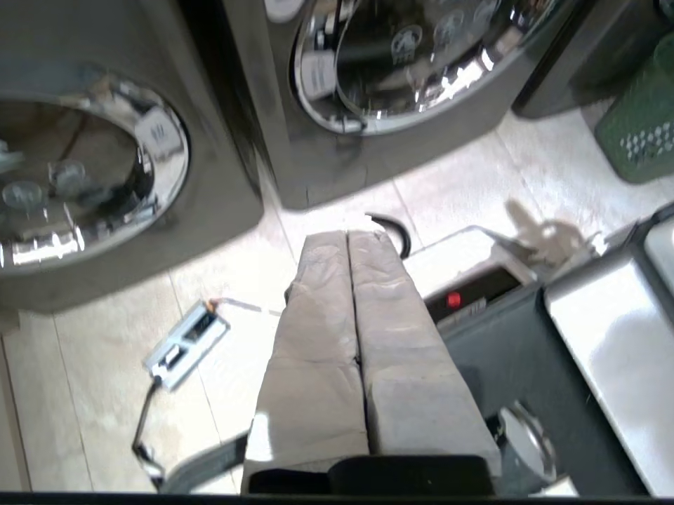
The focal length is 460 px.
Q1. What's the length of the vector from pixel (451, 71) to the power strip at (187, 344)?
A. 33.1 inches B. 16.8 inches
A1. A

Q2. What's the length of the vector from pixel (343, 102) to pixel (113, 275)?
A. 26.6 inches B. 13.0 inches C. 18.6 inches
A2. A

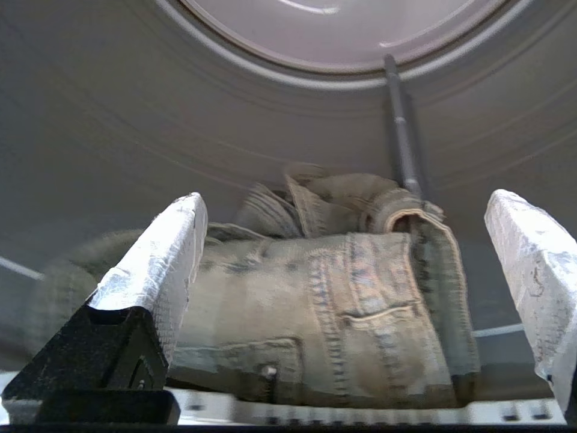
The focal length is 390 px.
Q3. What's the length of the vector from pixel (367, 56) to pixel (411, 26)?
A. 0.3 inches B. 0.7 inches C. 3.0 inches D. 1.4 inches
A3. C

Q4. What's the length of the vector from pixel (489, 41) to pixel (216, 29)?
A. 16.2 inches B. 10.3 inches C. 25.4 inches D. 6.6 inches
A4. A

